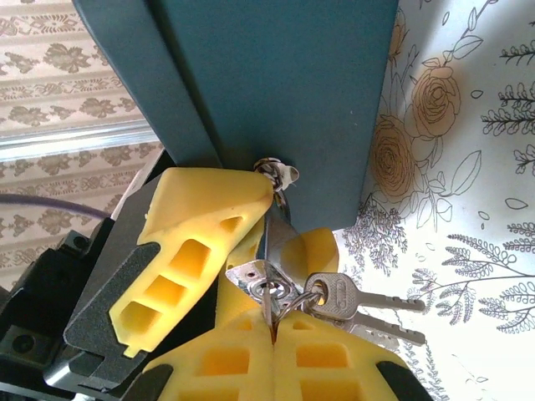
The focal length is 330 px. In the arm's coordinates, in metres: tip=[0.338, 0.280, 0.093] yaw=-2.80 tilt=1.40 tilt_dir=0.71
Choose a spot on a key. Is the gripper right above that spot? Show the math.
Key: pixel (267, 303)
Where the gripper would land: (511, 274)
Gap right in the picture ~ -0.003 m
Gap up in the picture ~ 0.006 m (as if seen from straight overhead; perspective puts the point's pixel below the landing spot)
Picture right, in the arm's axes = (cos(yaw), sin(yaw)) = (cos(-2.80), sin(-2.80)) = (-0.942, -0.335)
Picture up, in the arm's axes = (-sin(yaw), cos(yaw)) = (0.335, -0.942)
Move = gap right * picture right + gap up * picture up = -0.003 * (-0.942, -0.335) + 0.006 * (0.335, -0.942) = (0.005, -0.005) m
Goal = tip + move = (0.338, 0.280) + (0.005, -0.005) = (0.343, 0.275) m
Distance to move = sqrt(0.005**2 + (-0.005)**2) = 0.007 m
Lined up (within 0.02 m)? 0.007 < 0.02, so yes
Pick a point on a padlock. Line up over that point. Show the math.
Padlock: pixel (272, 269)
Where the gripper would land: (511, 274)
Gap right in the picture ~ -0.013 m
Gap up in the picture ~ 0.009 m
Picture right, in the arm's axes = (cos(yaw), sin(yaw)) = (cos(-2.80), sin(-2.80)) = (-0.942, -0.335)
Picture up, in the arm's axes = (-sin(yaw), cos(yaw)) = (0.335, -0.942)
Move = gap right * picture right + gap up * picture up = -0.013 * (-0.942, -0.335) + 0.009 * (0.335, -0.942) = (0.015, -0.004) m
Goal = tip + move = (0.338, 0.280) + (0.015, -0.004) = (0.353, 0.276) m
Distance to move = sqrt(0.015**2 + (-0.004)**2) = 0.016 m
Lined up before the move (within 0.02 m)? 0.016 < 0.02, so yes
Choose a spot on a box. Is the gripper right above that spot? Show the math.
Box: pixel (285, 83)
Where the gripper would land: (511, 274)
Gap right in the picture ~ -0.053 m
Gap up in the picture ~ 0.045 m
Picture right, in the arm's axes = (cos(yaw), sin(yaw)) = (cos(-2.80), sin(-2.80)) = (-0.942, -0.335)
Picture up, in the arm's axes = (-sin(yaw), cos(yaw)) = (0.335, -0.942)
Move = gap right * picture right + gap up * picture up = -0.053 * (-0.942, -0.335) + 0.045 * (0.335, -0.942) = (0.065, -0.025) m
Goal = tip + move = (0.338, 0.280) + (0.065, -0.025) = (0.403, 0.255) m
Distance to move = sqrt(0.065**2 + (-0.025)**2) = 0.070 m
Lined up (within 0.02 m)? 0.070 >= 0.02, so no
